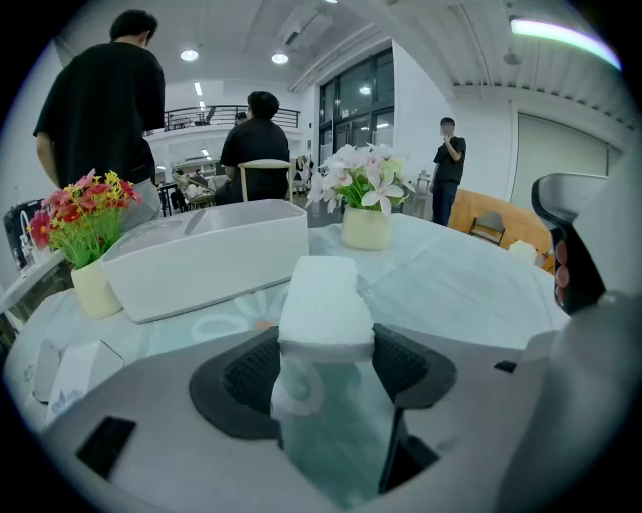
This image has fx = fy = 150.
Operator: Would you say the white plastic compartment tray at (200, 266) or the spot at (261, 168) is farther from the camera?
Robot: the spot at (261, 168)
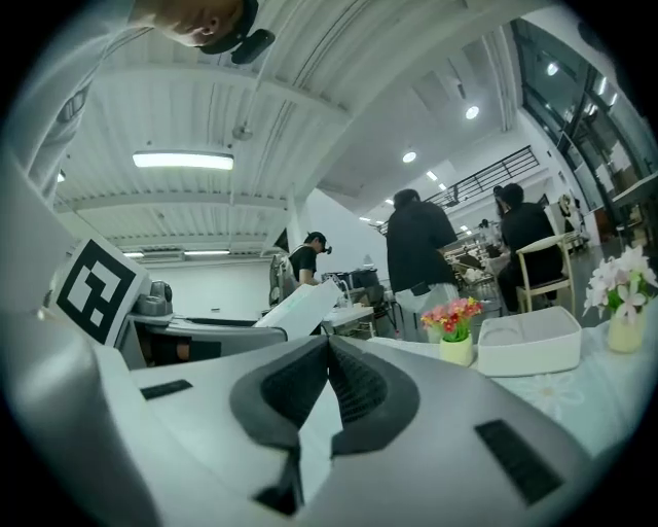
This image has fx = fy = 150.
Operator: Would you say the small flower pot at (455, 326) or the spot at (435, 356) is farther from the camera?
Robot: the spot at (435, 356)
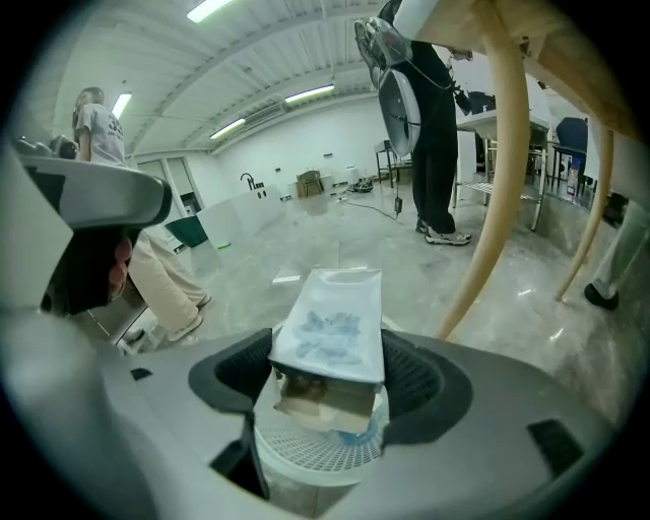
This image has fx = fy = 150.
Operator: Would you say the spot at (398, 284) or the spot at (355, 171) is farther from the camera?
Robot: the spot at (355, 171)
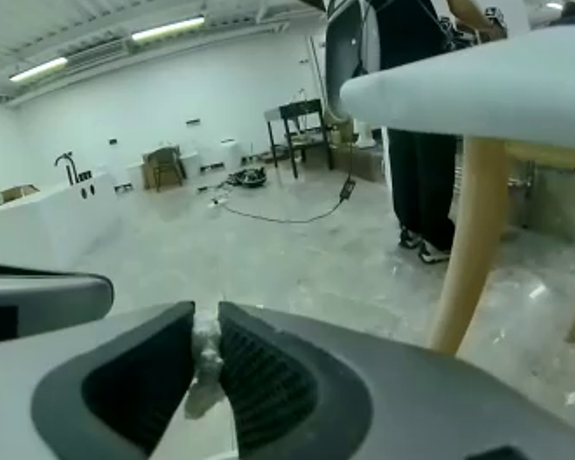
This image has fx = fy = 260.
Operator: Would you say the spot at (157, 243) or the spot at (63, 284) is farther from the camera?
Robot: the spot at (157, 243)
